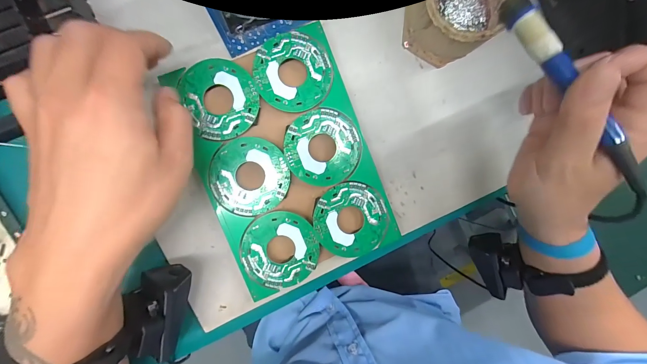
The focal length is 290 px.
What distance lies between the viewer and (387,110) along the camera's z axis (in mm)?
279

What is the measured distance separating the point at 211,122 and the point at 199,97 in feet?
0.077

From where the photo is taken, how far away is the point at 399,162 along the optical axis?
284mm

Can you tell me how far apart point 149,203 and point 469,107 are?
291 millimetres

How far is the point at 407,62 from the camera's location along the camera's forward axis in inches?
11.03

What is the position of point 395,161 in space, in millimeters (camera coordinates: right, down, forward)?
(71, -20, 283)

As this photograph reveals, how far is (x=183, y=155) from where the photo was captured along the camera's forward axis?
0.182m

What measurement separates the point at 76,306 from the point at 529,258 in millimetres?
347

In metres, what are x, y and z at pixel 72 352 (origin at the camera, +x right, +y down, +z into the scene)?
(-0.138, 0.094, 0.157)

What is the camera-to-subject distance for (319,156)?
26.9 centimetres

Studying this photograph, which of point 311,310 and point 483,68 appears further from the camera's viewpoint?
point 311,310

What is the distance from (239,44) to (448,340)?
1.171 ft

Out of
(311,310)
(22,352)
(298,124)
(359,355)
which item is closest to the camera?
(22,352)

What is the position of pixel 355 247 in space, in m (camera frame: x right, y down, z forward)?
(0.030, 0.062, 0.268)

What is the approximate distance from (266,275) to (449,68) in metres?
0.267

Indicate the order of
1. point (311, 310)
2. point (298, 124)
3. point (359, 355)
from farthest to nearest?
point (311, 310) → point (359, 355) → point (298, 124)

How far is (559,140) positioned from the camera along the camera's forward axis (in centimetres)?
18.0

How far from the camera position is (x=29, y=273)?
0.144 metres

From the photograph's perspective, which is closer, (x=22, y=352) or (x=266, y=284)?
(x=22, y=352)

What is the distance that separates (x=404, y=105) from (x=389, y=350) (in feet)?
0.847

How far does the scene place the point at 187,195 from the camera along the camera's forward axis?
25.8 cm

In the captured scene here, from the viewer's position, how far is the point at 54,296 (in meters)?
0.144

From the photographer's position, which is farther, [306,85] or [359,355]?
[359,355]
